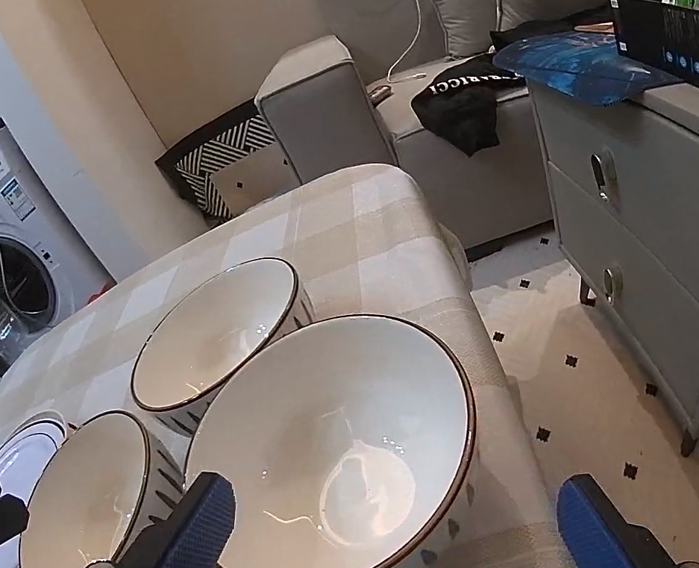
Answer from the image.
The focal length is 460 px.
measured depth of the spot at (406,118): 0.865 meters
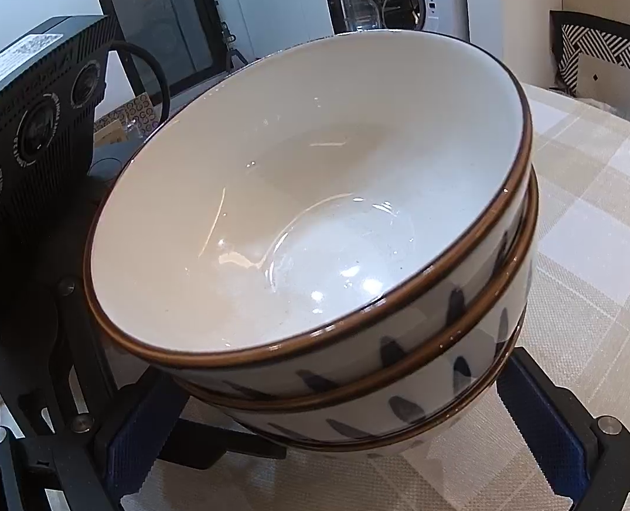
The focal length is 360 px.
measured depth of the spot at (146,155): 0.110 meters
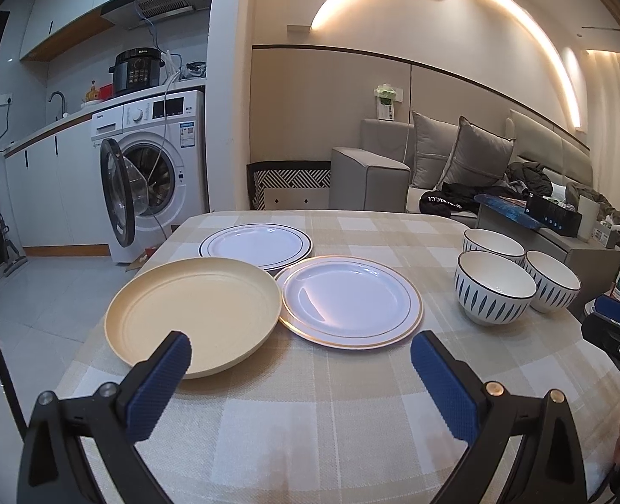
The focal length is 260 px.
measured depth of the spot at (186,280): 0.320 meters
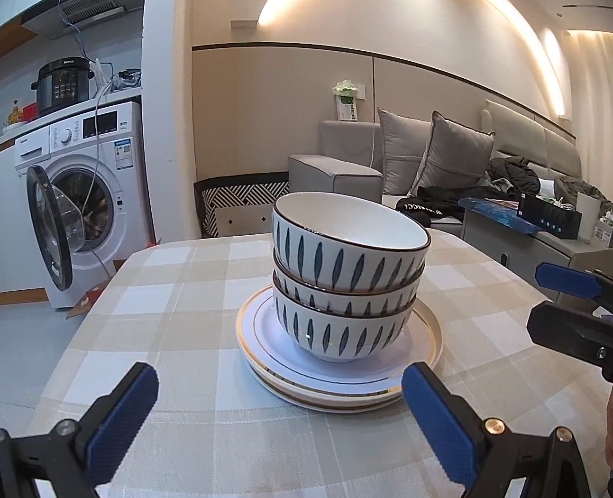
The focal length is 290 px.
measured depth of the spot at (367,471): 0.148 meters
